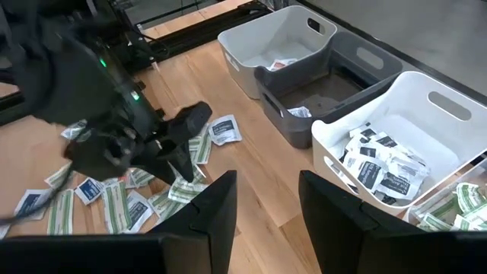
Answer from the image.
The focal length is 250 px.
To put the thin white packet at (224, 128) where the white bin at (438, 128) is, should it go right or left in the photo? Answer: Right
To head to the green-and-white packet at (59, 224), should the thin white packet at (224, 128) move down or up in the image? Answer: Down
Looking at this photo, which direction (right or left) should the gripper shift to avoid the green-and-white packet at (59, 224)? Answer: Right
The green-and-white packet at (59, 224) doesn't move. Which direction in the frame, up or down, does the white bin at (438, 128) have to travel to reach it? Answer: Down
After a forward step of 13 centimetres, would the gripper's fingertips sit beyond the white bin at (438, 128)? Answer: Nope
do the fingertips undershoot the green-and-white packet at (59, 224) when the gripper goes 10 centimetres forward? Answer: Yep
